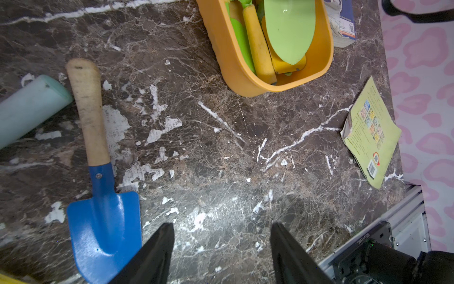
[request] Suppose two grippers wait at opposite side edges of the image. Which one, left or right, has the longer reach to the blue shovel at column 104, row 217?
[reply] right
[request] When adding a border on one side to centre the blue shovel at column 104, row 217, which side gets the border, left or right?
[reply] left
